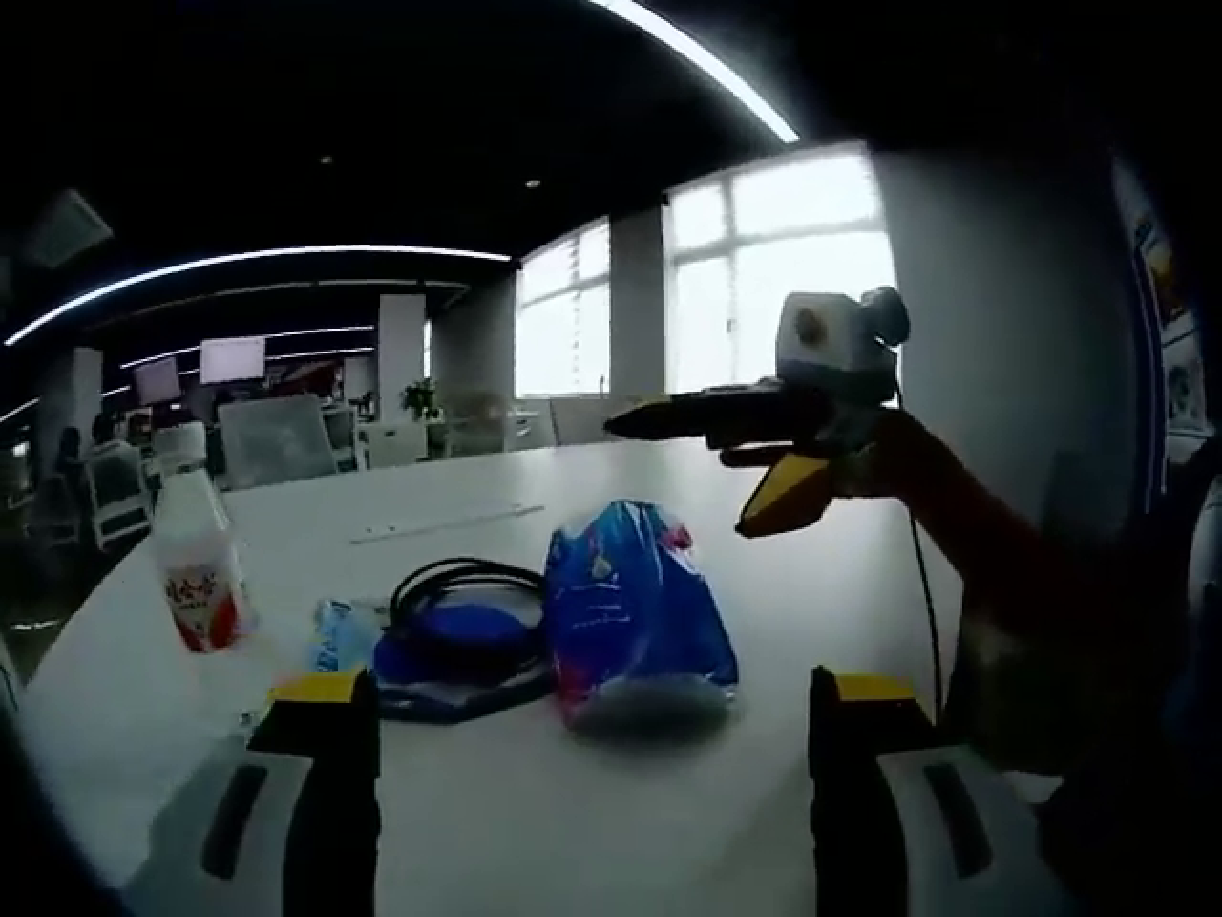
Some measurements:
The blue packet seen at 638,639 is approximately 0.10 m in width.
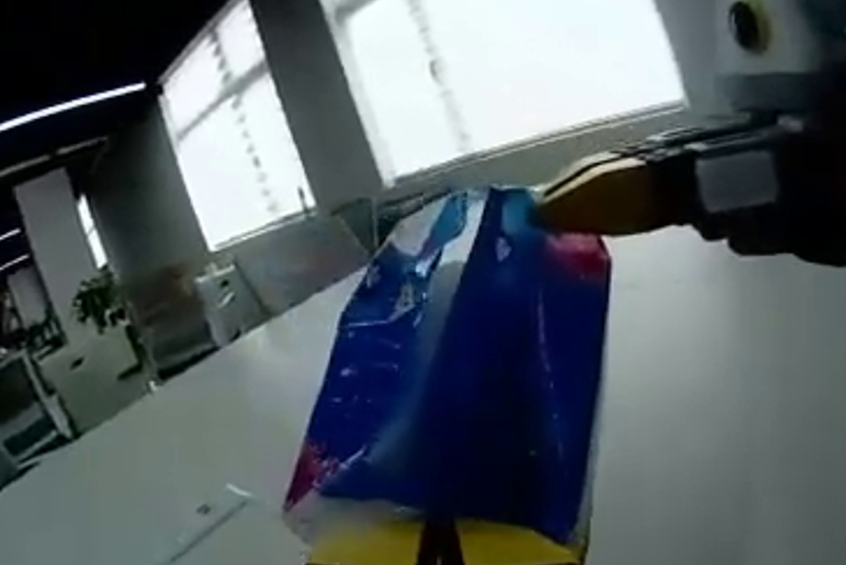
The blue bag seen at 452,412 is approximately 0.08 m in width.
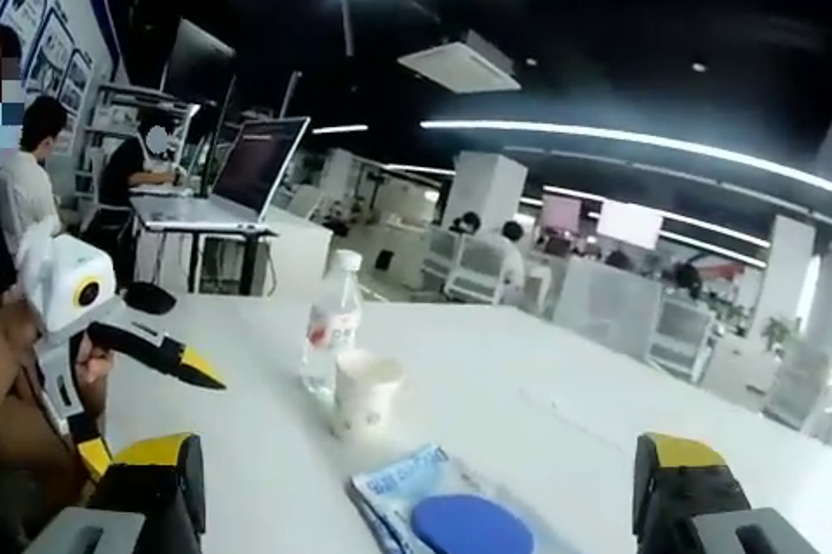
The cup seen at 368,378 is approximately 0.06 m in width.
